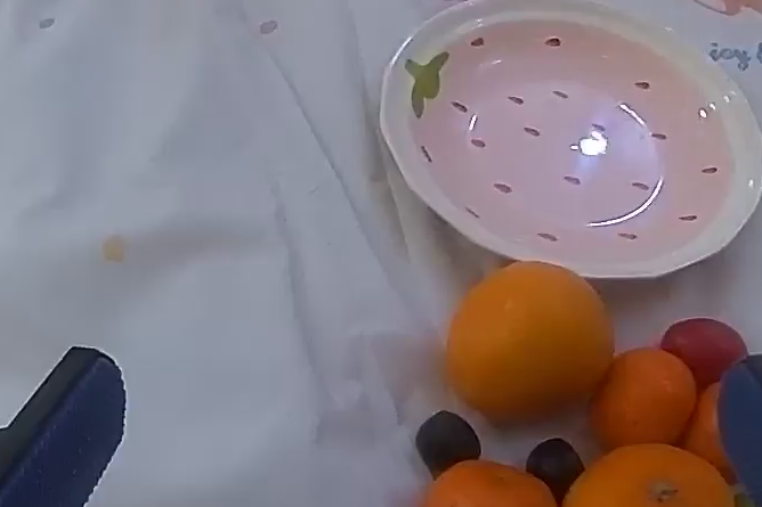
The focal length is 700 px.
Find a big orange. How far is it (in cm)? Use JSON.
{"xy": [531, 343], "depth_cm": 23.9}
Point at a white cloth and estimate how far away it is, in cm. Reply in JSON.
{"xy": [119, 138], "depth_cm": 31.0}
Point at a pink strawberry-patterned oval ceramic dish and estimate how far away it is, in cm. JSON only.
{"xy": [575, 138], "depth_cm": 37.0}
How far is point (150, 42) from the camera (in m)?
0.36
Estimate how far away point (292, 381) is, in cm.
24.2
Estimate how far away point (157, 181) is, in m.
0.29
